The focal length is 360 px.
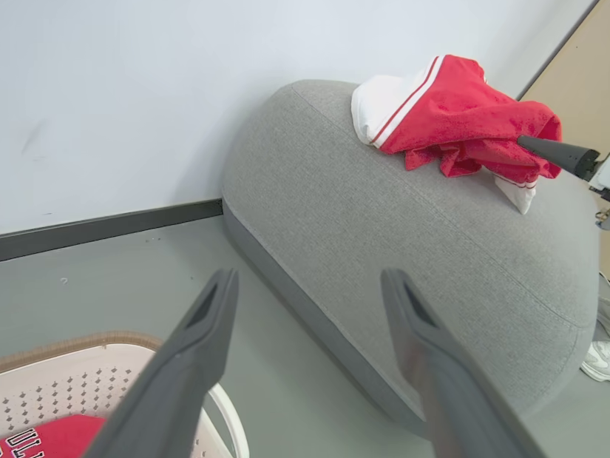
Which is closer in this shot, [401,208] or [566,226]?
[401,208]

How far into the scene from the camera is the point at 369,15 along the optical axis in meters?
0.624

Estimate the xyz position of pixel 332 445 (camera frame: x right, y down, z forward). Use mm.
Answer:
(38, 298, 502)

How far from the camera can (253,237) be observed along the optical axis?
602 mm

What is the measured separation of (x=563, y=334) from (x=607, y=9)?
1751 mm

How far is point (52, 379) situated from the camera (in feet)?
1.041

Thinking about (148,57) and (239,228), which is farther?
(239,228)

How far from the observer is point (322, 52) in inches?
24.16

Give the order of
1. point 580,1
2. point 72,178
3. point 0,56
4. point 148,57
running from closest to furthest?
point 0,56 → point 148,57 → point 72,178 → point 580,1

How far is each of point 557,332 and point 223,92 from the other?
1.718 ft

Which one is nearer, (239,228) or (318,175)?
(318,175)

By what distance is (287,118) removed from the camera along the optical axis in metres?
0.512

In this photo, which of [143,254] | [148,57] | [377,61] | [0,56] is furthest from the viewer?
[377,61]

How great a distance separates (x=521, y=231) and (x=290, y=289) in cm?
33.4

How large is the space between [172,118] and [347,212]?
28.1cm

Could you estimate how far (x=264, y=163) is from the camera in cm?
53.9

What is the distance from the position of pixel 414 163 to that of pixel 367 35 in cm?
34.9

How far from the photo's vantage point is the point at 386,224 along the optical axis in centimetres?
43.9

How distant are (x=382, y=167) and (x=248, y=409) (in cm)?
36.3

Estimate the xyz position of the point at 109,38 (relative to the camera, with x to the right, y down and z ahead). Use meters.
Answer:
(-0.209, -0.205, 0.393)

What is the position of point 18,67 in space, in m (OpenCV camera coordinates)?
(-0.280, -0.158, 0.356)

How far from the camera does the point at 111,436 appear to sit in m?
0.058

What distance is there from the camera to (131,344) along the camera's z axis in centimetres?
33.8
